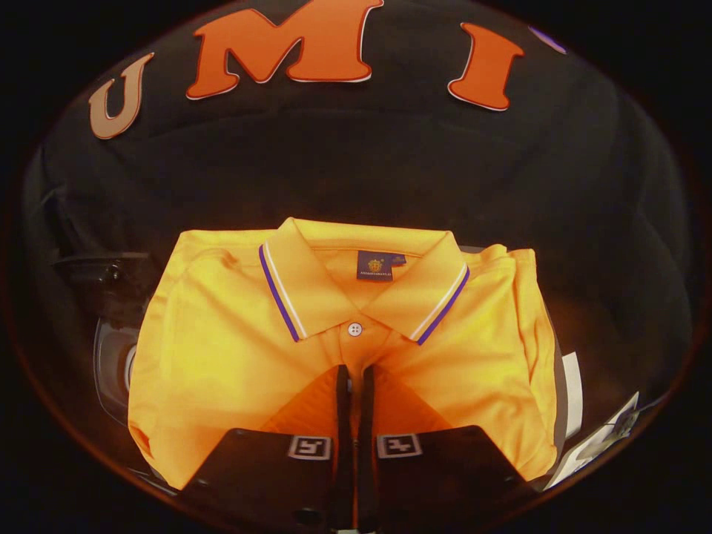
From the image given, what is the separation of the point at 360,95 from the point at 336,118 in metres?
0.075

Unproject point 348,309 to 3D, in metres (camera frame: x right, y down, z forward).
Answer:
(-0.006, 0.036, 0.175)

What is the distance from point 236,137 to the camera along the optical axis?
1.338ft

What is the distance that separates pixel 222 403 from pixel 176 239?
79.0 centimetres

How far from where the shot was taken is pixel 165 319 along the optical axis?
0.521 feet

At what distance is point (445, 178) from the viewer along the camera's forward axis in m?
0.516

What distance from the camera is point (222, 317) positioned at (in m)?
0.166

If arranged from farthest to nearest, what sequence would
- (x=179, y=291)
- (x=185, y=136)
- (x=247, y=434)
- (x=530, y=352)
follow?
1. (x=185, y=136)
2. (x=179, y=291)
3. (x=530, y=352)
4. (x=247, y=434)

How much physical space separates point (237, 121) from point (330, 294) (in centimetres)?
48.0

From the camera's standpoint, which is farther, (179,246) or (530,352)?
(179,246)

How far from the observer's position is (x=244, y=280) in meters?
0.192

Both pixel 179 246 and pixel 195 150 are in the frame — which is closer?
pixel 179 246

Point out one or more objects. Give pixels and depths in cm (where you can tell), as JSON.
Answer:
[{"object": "washing machine", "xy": [112, 371]}, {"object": "dark neck label", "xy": [375, 265], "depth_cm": 20.4}, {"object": "folded orange polo shirt", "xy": [349, 334]}, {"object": "square marker", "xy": [309, 447], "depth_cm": 5.8}]

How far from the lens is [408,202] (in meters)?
0.583

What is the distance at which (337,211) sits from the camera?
2.005ft

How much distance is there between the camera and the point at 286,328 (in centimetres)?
16.9

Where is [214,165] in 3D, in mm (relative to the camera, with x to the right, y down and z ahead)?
(-335, -283, 459)

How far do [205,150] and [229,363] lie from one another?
544 millimetres
